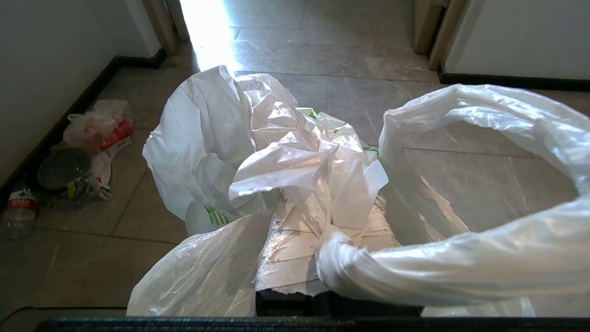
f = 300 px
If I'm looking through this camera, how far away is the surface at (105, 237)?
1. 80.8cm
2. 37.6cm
1
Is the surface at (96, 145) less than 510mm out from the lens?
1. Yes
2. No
2
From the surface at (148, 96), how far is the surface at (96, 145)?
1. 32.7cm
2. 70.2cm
1
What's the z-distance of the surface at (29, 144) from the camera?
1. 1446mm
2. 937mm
2
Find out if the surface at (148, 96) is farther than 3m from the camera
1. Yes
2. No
2
